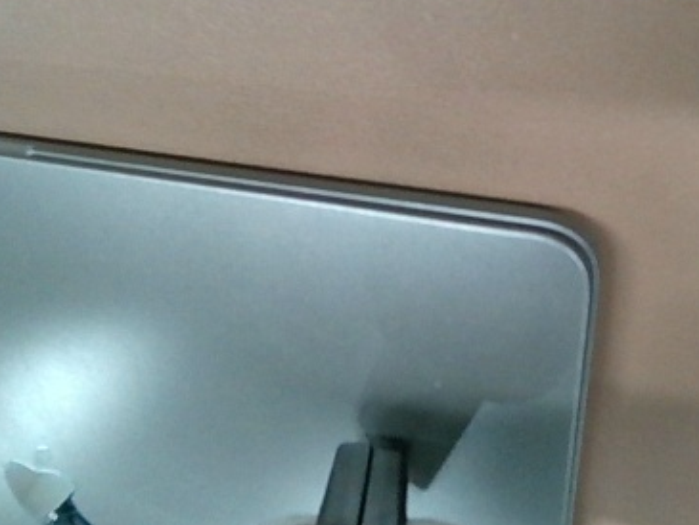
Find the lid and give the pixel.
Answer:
(188, 332)

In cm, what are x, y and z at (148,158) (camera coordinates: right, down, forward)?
(-4.4, -2.3, 16.6)

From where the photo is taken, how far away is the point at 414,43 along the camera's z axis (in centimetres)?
13.1

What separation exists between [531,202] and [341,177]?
3.9 cm

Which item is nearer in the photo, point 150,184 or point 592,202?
point 592,202

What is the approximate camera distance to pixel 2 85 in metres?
0.18

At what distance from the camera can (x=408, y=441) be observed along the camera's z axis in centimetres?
16.5

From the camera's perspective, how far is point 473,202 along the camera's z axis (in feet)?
0.45

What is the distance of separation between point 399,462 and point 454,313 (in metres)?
0.03

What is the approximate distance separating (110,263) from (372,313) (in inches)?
2.57

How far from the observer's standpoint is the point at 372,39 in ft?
0.44

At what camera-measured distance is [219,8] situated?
0.14 metres

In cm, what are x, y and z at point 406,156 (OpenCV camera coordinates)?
(1.1, -2.1, 14.2)

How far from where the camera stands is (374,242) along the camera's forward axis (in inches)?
5.71

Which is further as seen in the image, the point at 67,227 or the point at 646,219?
the point at 67,227

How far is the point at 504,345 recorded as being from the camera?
143 mm

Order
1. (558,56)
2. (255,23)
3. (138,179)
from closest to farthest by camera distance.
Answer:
(558,56) < (255,23) < (138,179)

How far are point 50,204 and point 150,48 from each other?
46mm
